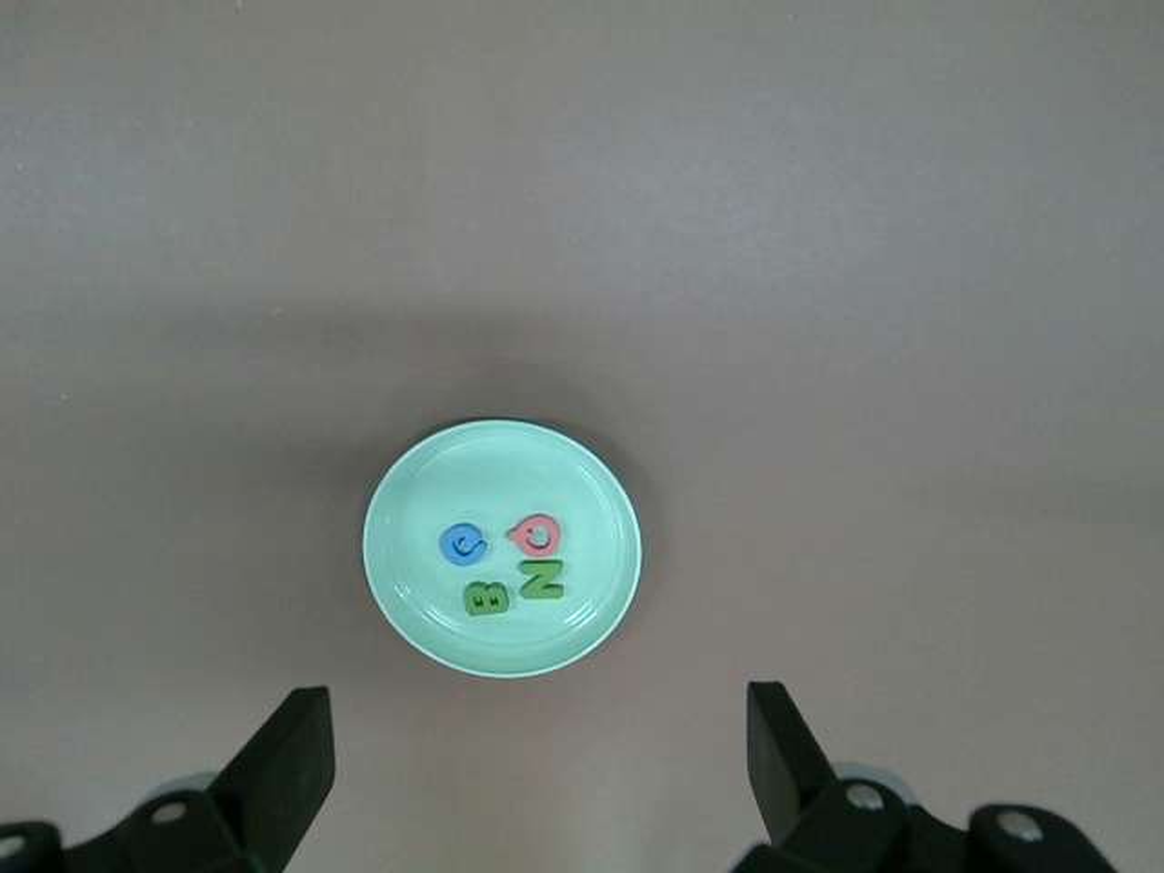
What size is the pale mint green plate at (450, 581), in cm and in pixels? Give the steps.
Actual size ≈ 19.8 cm
Edges: (364, 549), (641, 549)
Size in pixels = 641 − 364 = 277 px
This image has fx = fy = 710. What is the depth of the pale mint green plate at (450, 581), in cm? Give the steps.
Depth = focal length × actual size ÷ size in pixels = 710 × 19.8 ÷ 277 = 50.8 cm
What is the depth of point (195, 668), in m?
0.554
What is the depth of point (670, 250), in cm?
47.2
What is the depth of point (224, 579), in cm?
53.5
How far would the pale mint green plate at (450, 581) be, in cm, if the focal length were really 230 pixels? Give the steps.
Depth = focal length × actual size ÷ size in pixels = 230 × 19.8 ÷ 277 = 16.4 cm
